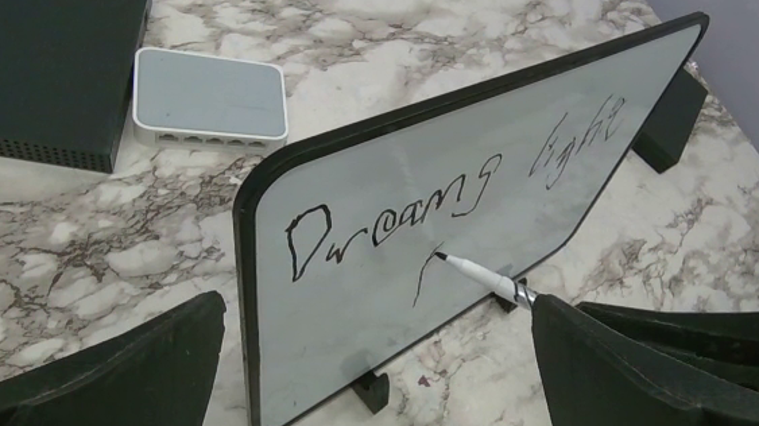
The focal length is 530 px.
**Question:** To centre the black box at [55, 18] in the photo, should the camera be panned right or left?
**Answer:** left

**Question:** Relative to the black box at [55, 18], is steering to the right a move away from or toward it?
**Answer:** away from

